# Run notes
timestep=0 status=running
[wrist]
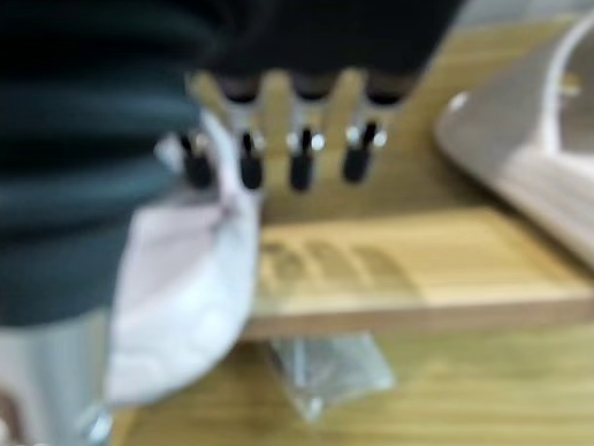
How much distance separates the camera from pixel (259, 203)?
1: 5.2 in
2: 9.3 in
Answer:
2
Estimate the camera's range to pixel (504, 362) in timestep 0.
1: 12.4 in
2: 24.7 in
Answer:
1
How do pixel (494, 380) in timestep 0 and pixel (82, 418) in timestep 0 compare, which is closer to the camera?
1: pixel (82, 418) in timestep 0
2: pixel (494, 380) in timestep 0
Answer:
1
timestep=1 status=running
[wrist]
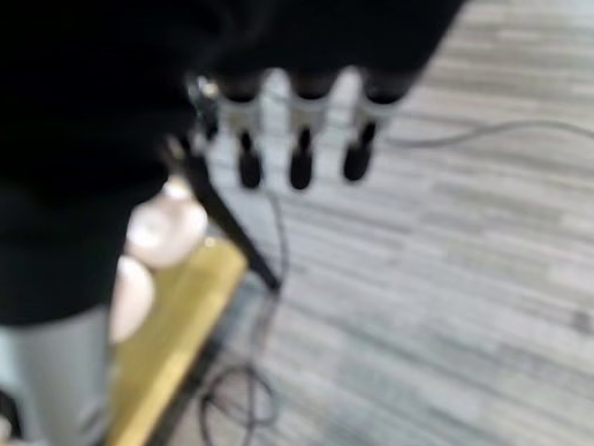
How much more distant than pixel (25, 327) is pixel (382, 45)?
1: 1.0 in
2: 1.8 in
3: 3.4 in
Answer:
1
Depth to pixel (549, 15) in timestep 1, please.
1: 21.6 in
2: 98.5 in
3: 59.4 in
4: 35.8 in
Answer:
4
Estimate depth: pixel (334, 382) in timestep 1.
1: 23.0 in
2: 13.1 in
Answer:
1
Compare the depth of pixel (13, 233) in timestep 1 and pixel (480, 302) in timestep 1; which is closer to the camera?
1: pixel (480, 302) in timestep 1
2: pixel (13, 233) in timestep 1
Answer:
2
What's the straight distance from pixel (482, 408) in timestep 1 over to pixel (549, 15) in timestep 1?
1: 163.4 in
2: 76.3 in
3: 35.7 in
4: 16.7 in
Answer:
3
